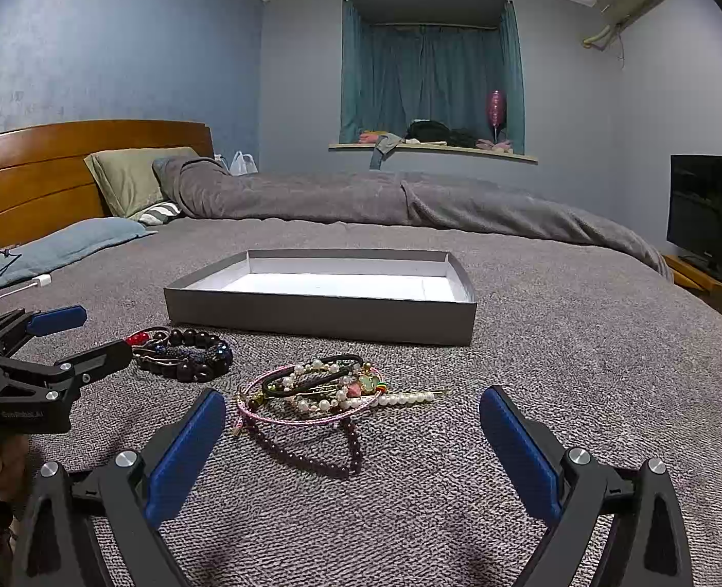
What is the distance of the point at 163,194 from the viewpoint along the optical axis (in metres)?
1.155

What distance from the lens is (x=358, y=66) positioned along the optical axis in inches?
84.10

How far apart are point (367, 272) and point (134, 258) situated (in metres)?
0.562

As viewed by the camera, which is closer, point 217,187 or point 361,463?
point 361,463

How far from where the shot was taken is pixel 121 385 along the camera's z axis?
17.7 cm

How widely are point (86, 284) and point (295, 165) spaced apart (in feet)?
7.466

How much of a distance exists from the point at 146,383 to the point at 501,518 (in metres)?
0.235

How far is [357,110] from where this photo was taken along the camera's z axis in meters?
2.279

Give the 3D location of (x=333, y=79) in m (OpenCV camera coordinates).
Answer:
(-0.205, -1.733, 2.131)

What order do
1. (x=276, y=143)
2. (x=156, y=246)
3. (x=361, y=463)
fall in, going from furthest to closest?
(x=276, y=143) > (x=156, y=246) > (x=361, y=463)

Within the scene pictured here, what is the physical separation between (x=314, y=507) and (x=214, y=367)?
12.4 cm

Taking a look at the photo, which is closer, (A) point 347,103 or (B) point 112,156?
(B) point 112,156

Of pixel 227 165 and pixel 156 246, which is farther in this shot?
pixel 227 165

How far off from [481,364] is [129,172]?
58.57 inches

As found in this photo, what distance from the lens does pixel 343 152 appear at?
2.345m

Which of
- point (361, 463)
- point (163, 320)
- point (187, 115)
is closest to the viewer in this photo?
point (361, 463)

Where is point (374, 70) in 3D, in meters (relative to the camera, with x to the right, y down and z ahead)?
(0.148, -2.049, 2.395)

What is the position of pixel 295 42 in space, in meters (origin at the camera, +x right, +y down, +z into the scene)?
(-0.536, -2.170, 2.054)

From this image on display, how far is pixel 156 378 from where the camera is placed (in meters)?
0.190

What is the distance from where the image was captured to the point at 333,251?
1.409 ft

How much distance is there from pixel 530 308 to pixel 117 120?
182.2cm

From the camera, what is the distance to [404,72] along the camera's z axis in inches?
96.30

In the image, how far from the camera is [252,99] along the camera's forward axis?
2206 millimetres
